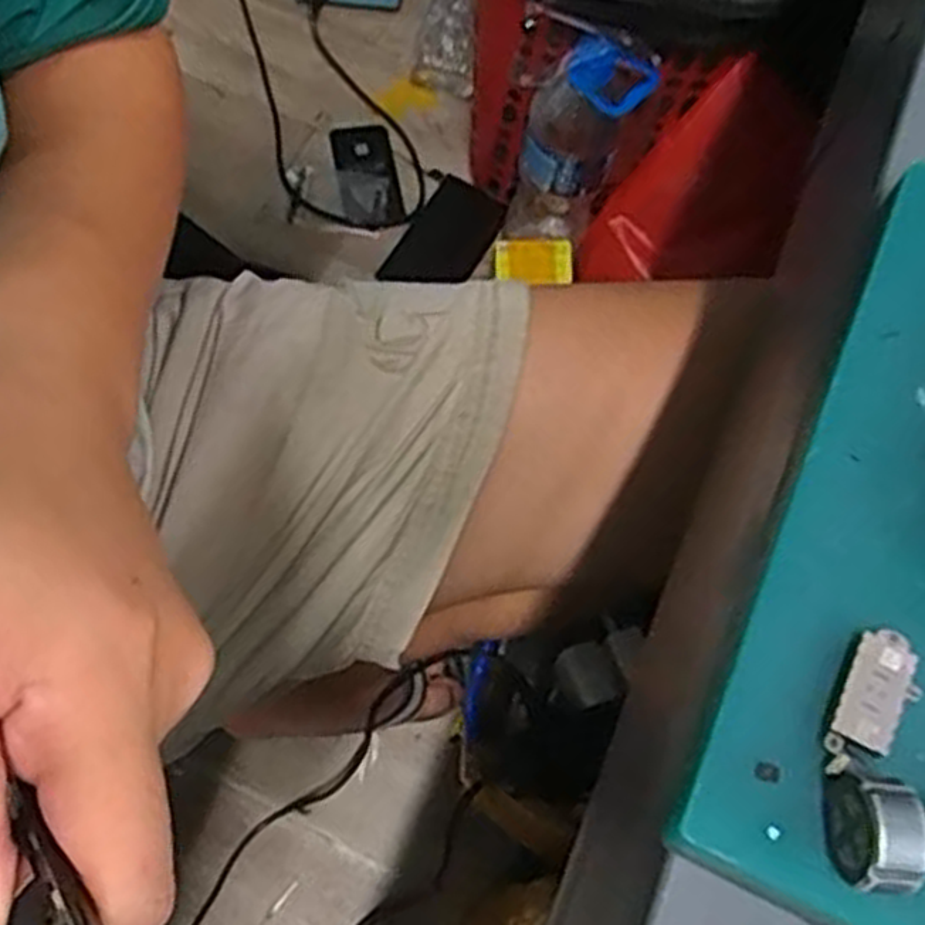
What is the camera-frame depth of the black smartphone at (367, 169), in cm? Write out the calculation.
Opposite edges: (357, 125), (376, 226)
Actual size parallel to the image plane ≈ 11.7 cm
Size in the image = √((376 − 357)² + (226 − 125)²) = 103 px
Focal length ≈ 1010 px
Distance = focal length × actual size ÷ size in the image = 1010 × 11.7 ÷ 103 = 114.7 cm
